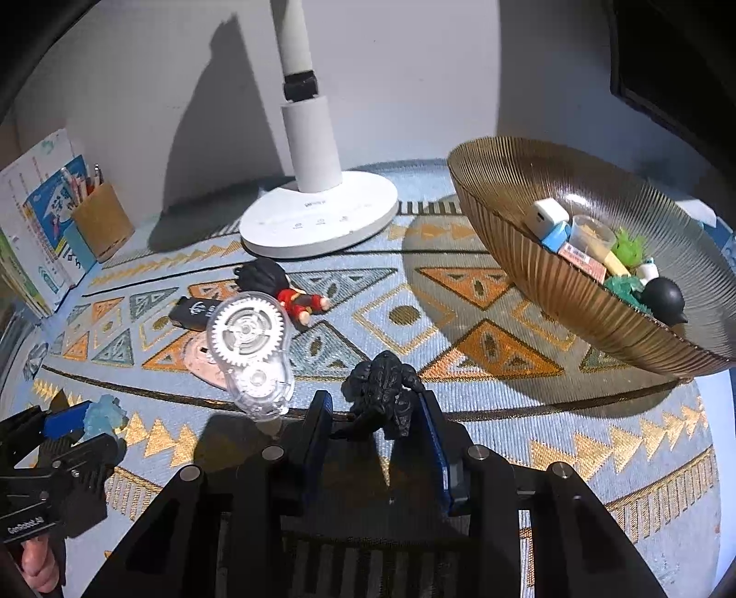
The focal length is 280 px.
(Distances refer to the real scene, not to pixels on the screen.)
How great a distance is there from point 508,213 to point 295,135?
209 mm

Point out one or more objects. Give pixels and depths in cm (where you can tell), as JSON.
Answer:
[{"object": "gold bowl", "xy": [528, 276], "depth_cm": 10.8}, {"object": "clear gear case", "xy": [250, 350]}, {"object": "black figurine", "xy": [384, 390], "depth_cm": 11.2}]

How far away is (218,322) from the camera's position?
14.1 centimetres

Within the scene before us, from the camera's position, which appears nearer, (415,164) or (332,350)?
(332,350)

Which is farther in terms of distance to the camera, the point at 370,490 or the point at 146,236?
the point at 146,236

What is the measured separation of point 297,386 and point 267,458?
7.5 centimetres

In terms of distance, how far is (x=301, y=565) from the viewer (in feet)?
0.281

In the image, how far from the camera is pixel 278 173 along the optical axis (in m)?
0.322

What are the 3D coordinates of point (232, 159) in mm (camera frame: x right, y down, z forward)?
(-186, -225, 301)

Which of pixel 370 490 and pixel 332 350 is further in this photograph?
pixel 332 350

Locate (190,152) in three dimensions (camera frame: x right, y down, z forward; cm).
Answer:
(-25.5, -24.6, 28.3)

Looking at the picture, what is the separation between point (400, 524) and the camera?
0.096m

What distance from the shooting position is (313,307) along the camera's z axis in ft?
0.553

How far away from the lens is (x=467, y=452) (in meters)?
0.073

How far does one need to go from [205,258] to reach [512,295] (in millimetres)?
273

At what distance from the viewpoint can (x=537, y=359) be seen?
0.139m

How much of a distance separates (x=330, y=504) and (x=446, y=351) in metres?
0.097

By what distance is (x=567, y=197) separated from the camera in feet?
0.724
